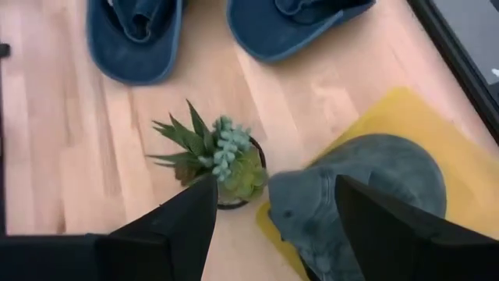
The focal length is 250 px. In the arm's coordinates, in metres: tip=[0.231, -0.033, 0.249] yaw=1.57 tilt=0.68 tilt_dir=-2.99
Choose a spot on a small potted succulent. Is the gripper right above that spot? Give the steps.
Small potted succulent: at (222, 157)
Where the gripper would land: (280, 205)
Offset right in the picture ≈ -0.059 m
Offset up in the picture ≈ 0.051 m
Picture right, in the arm's axes = (cos(yaw), sin(yaw)) = (cos(1.57), sin(1.57)) = (0.001, 1.000)
Picture up, in the arm's axes = (-sin(yaw), cos(yaw)) = (-1.000, 0.001)
Move = offset right · picture right + offset up · picture up = -0.059 · (0.001, 1.000) + 0.051 · (-1.000, 0.001) = (-0.051, -0.059) m
New position = tip + move = (0.231, -0.033) + (-0.051, -0.059) = (0.180, -0.092) m
Length of the move = √((-0.051)² + (-0.059)²) = 0.078 m
Lined up (within 0.02 m)? 0.078 ≥ 0.02, so no
